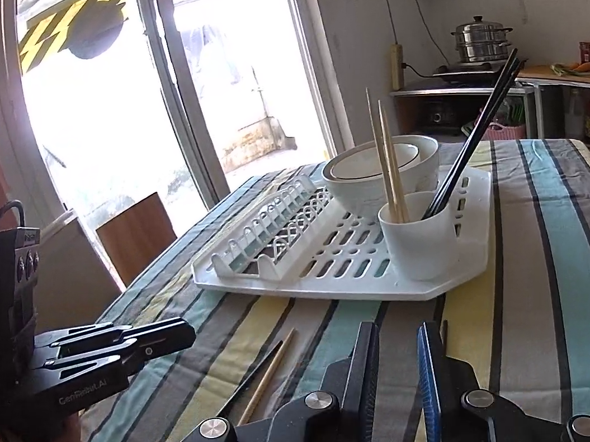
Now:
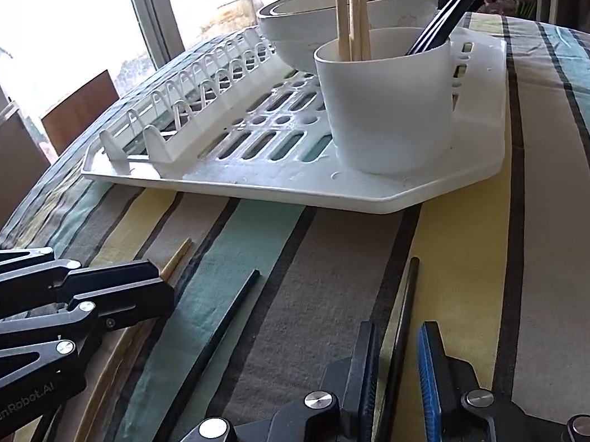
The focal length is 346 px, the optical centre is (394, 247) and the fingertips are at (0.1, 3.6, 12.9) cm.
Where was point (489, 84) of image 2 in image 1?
[480, 212]
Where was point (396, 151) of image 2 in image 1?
[429, 267]
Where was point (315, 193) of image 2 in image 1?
[386, 293]
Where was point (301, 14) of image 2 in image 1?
[355, 180]
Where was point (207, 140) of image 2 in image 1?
[302, 265]
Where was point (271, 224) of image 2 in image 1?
[362, 313]
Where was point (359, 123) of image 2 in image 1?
[407, 254]
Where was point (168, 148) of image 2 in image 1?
[277, 270]
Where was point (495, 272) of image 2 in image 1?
[487, 322]
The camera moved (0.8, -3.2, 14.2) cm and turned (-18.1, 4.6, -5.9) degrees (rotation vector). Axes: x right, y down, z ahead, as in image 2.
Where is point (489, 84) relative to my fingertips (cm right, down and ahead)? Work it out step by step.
In image 1: (480, 212)
Lens distortion: too large to triangulate
Depth ≈ 22.6 cm
Right of the camera ≈ 6.9 cm
Down from the camera ≈ -11.9 cm
Offset = (right, down, depth) − fingertips = (6.9, -11.9, 22.6) − (0.1, 3.6, 12.9) = (6.8, -15.5, 9.7) cm
Between the fingers? no
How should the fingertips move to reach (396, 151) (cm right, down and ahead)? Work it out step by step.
In image 1: (429, 267)
Lens distortion: small
Corrected for the turn = (429, 267) rotated by (18.1, -4.6, 5.9) degrees = (405, 158)
Shift in x = 405 − 396 = 9 px, too small to triangulate
Depth ≈ 16.2 cm
Right of the camera = (x − centre x) × depth / focal length = (396 − 394) × 16.2 / 346 = 0.1 cm
Down from the camera = (y − centre y) × depth / focal length = (151 − 247) × 16.2 / 346 = -4.5 cm
Offset = (right, down, depth) − fingertips = (0.1, -4.5, 16.2) − (0.1, 3.6, 12.9) = (0.0, -8.1, 3.3) cm
Between the fingers? no
